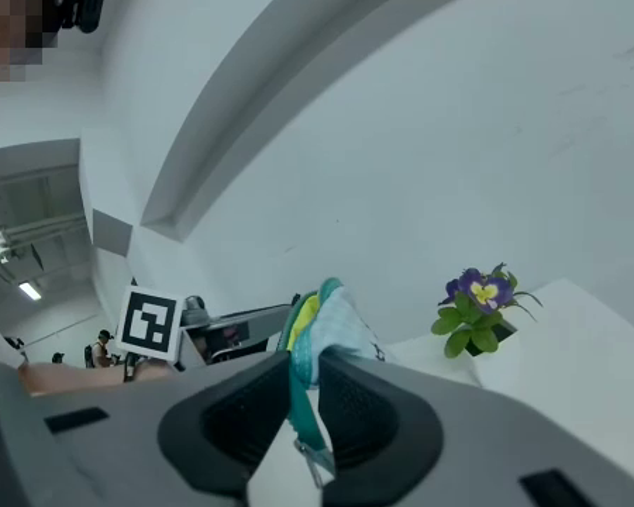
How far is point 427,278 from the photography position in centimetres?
45.1

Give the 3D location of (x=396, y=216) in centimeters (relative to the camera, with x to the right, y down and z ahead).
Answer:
(17.4, -8.0, 44.8)

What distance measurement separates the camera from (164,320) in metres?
0.169

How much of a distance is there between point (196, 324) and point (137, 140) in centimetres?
89.3

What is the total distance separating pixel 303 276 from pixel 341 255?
0.464 ft

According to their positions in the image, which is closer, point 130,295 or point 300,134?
point 130,295

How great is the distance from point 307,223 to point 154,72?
2.483ft

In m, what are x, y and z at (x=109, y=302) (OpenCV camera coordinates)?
(-1.972, 0.489, 1.495)

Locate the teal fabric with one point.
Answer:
(316, 324)

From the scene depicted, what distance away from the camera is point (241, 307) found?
81.7cm

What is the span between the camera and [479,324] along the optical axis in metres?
0.196

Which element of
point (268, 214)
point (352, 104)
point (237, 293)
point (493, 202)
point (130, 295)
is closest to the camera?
point (130, 295)

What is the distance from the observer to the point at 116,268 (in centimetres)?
134.6

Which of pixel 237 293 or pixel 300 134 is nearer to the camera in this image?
pixel 300 134

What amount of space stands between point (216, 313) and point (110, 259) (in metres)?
1.351

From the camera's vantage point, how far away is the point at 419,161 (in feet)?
1.285

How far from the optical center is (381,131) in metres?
0.406

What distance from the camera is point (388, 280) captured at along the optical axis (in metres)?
0.498
